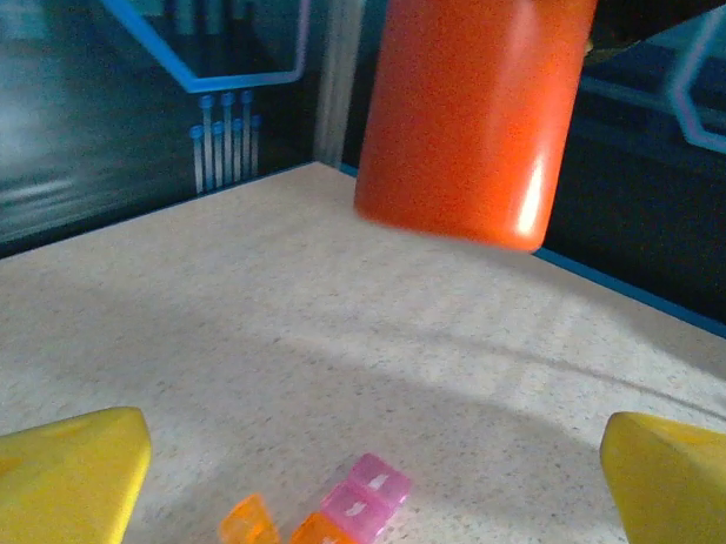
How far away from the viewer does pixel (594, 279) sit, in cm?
66
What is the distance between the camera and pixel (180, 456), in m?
0.33
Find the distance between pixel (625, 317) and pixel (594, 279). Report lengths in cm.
10
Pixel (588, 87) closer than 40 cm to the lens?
No.
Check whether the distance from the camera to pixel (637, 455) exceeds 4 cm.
Yes.
